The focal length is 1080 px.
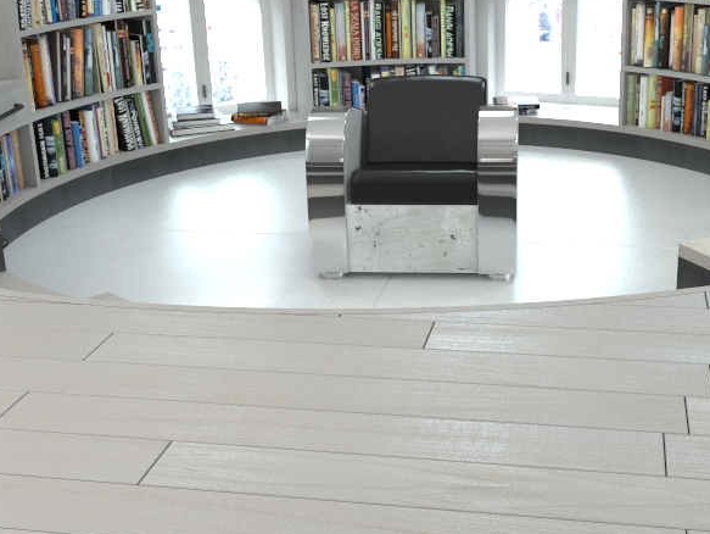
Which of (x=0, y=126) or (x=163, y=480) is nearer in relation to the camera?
(x=163, y=480)

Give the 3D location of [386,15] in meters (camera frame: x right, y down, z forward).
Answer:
(0.19, -1.48, 6.30)

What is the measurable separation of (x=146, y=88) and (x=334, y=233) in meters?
2.02

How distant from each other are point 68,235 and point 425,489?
3799 millimetres

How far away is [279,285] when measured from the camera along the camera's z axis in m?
4.31

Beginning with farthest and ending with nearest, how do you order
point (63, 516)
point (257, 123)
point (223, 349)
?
point (257, 123) → point (223, 349) → point (63, 516)

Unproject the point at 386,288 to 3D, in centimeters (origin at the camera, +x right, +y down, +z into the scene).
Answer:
(12, 8, 423)

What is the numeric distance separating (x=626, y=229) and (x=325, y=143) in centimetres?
150

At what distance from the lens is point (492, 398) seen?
1805 mm

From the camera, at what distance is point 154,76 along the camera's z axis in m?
5.85

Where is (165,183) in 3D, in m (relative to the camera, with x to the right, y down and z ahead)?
(-1.02, -0.45, 5.85)

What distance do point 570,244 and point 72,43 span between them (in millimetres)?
2659

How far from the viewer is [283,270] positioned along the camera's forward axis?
14.7 ft

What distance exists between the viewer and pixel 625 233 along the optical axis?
4.74 meters

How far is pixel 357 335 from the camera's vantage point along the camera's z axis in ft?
6.81

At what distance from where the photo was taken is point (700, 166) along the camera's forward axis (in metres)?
5.62

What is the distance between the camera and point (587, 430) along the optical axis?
1684mm

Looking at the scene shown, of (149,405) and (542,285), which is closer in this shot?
(149,405)

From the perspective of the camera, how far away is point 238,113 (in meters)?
6.30

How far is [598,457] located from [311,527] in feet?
1.47

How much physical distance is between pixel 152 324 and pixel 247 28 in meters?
23.8

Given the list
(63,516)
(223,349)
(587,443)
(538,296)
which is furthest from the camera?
(538,296)

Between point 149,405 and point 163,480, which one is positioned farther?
point 149,405
